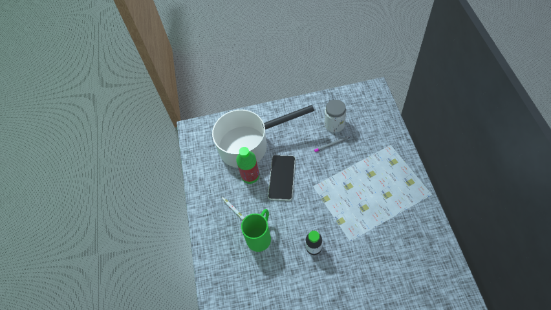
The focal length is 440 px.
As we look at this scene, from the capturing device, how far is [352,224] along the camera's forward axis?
1324 mm

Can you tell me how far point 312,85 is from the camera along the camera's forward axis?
2.671 meters

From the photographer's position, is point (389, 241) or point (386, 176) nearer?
point (389, 241)

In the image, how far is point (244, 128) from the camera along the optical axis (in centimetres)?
152.7

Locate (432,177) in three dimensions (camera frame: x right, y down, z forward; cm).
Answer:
(59.2, 8.3, 166.6)

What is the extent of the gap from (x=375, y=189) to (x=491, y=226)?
34.9 cm

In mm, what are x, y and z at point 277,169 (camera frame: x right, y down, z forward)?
(7, 48, 1429)

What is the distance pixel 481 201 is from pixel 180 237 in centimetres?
145.1

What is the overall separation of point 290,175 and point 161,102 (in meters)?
1.529

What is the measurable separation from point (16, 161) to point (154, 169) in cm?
83.8

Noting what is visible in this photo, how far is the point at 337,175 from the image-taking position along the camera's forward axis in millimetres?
1412

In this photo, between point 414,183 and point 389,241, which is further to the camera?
point 414,183

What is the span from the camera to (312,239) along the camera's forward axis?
1.208m

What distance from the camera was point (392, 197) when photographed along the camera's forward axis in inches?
53.52

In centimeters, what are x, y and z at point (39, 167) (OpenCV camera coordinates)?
(-135.0, 7.0, 251.9)

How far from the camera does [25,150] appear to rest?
8.485 feet

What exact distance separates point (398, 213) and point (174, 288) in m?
1.240

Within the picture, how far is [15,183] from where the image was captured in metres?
2.475

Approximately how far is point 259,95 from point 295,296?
1626mm

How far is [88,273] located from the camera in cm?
217.7
